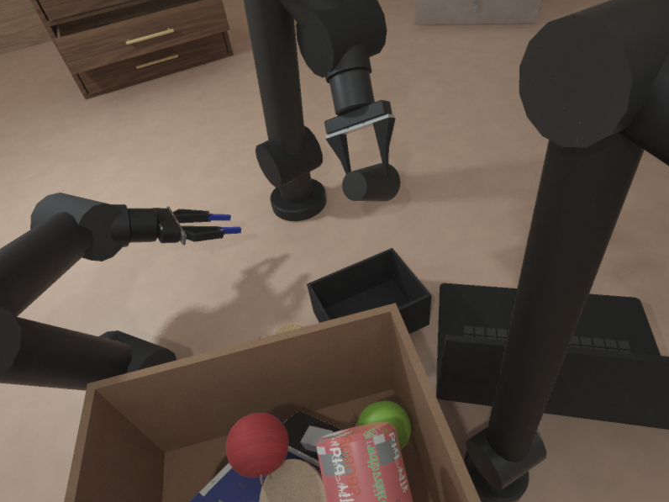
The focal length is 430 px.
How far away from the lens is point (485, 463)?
51.6 cm

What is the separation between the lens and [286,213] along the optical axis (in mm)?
1016

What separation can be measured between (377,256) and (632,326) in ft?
1.476

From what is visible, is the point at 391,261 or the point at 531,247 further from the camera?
the point at 391,261

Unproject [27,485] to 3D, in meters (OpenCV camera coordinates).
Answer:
(-0.481, 0.367, 0.667)

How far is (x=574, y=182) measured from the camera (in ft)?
0.806

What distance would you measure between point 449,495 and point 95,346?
487 mm

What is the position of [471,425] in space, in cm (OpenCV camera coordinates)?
(21.0, 26.9, 65.5)

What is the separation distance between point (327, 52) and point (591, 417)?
2.275ft

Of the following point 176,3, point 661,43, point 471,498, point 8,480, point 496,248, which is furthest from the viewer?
point 176,3

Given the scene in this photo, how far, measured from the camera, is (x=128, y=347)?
0.651m

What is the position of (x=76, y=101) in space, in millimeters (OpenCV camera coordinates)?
(-1022, -594, 1689)

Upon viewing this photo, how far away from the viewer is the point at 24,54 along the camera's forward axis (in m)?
2.182

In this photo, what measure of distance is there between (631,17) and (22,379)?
2.081ft

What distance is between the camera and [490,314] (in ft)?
2.542

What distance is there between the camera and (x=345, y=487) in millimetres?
415

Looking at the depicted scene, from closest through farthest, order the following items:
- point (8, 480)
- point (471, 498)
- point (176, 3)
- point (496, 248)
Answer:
point (471, 498) → point (8, 480) → point (496, 248) → point (176, 3)

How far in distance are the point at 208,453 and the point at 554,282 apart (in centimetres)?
58.9

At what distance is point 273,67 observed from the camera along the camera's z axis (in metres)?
0.767

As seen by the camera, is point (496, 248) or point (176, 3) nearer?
point (496, 248)

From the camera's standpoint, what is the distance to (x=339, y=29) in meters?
0.669

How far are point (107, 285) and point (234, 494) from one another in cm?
61.0
